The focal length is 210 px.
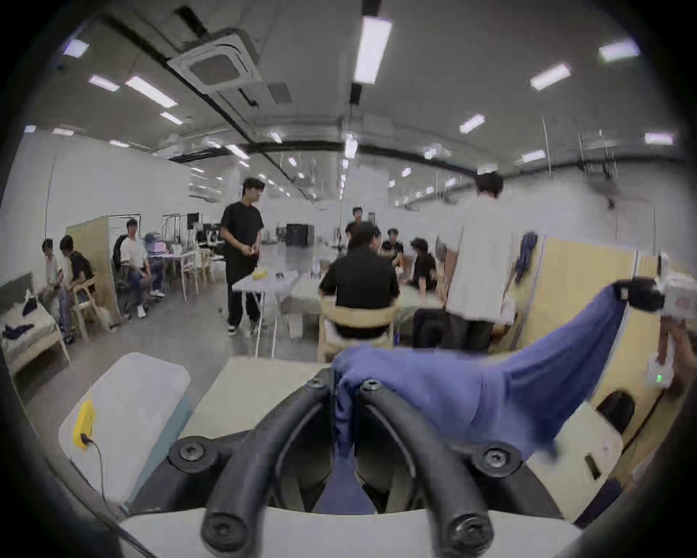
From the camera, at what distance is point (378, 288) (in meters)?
1.371

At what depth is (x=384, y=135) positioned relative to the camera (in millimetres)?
5534

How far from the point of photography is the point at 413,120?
17.686 feet

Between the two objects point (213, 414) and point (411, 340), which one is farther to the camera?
point (411, 340)

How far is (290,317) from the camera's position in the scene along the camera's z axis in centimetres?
209.3

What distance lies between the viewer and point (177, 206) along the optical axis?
427.1cm

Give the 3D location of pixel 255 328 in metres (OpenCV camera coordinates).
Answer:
(-1.064, 0.552, 2.162)

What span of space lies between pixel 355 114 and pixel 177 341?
301.82 inches

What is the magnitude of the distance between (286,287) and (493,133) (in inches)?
318.29

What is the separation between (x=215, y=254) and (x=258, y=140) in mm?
3784

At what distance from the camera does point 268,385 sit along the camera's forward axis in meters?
0.817

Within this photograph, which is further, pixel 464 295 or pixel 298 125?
pixel 298 125

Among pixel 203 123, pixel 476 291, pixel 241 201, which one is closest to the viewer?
pixel 476 291

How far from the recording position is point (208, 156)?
495.7 centimetres

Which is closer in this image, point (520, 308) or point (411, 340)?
point (520, 308)

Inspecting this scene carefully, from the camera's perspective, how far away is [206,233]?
16.378ft

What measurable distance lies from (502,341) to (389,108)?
6842 millimetres

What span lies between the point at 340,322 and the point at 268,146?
612.2cm

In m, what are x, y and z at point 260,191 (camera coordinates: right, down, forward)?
(-0.907, -0.905, 1.868)

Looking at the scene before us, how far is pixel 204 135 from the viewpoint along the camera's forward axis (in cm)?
452.8

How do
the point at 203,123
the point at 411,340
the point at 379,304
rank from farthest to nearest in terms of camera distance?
the point at 203,123, the point at 411,340, the point at 379,304

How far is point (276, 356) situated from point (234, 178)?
691.7cm

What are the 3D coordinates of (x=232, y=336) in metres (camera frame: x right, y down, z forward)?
(-1.283, 0.619, 1.998)
